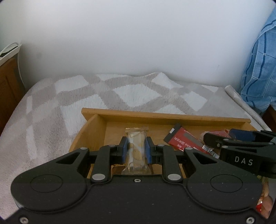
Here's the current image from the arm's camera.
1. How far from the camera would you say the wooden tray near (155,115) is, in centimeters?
20.6
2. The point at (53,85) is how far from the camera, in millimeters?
299
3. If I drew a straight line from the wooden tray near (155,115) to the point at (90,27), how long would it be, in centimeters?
28.6
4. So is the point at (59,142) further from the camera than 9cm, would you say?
yes
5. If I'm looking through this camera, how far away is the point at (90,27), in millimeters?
281
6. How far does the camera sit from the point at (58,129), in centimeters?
19.1
